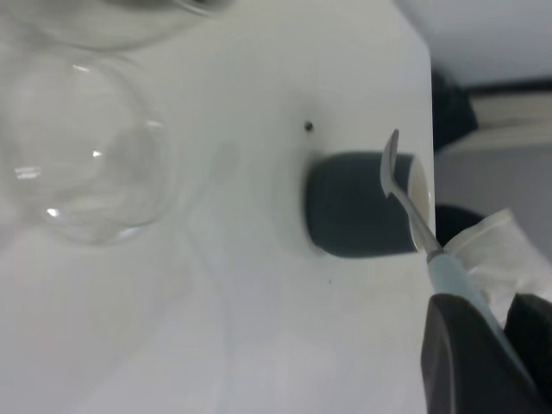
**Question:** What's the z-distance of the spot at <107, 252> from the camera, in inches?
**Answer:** 10.1 inches

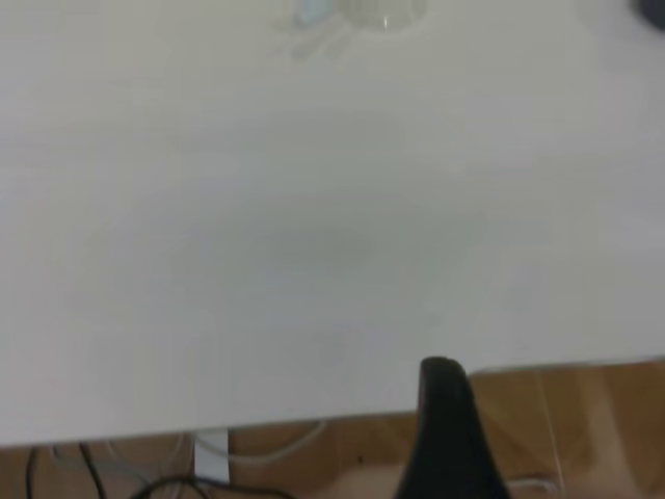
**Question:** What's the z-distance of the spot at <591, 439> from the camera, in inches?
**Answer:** 51.8 inches

